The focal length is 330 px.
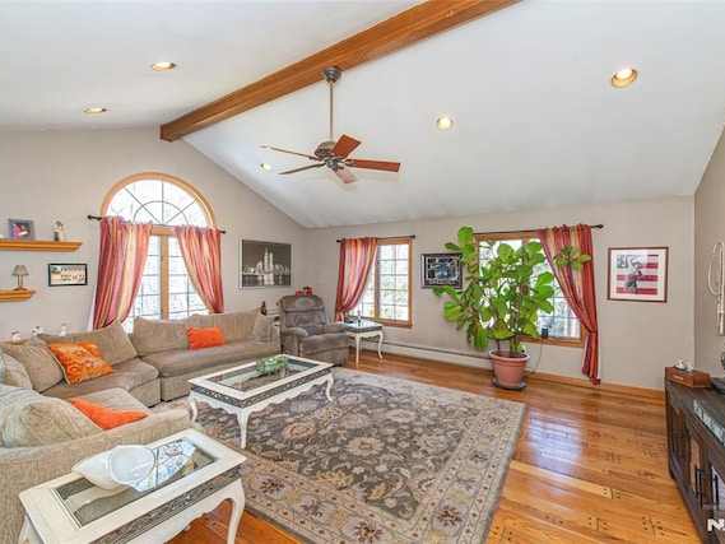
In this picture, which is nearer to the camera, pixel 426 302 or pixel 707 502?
pixel 707 502

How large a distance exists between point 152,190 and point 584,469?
6013mm

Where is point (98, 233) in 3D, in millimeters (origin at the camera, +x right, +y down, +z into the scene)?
(-3340, -484, 4350)

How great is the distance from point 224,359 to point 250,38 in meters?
3.56

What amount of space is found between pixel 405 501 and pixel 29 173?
5.06 m

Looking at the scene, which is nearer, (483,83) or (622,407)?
(483,83)

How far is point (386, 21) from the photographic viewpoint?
2.56 metres

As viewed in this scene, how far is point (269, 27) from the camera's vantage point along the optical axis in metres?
2.41

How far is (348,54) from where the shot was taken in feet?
9.23

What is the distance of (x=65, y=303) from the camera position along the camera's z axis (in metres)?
4.12

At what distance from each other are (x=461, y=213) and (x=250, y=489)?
4.46 m

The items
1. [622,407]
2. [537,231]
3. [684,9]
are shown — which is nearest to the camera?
[684,9]

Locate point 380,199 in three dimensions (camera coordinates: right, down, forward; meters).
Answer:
(0.31, -1.19, 5.37)

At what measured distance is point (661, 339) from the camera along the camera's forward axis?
3.82 meters

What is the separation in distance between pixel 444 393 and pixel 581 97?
3402mm

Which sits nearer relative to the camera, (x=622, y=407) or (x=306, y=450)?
(x=306, y=450)

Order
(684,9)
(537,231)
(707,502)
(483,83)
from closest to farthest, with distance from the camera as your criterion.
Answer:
(707,502) → (684,9) → (483,83) → (537,231)

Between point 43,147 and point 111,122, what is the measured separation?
2.43 feet

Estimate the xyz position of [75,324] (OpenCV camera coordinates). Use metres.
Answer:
(-3.50, 0.64, 4.20)

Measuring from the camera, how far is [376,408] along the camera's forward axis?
361 cm

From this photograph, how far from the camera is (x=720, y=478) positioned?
1523 millimetres

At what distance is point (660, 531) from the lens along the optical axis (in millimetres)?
1871

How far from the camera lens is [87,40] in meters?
2.09
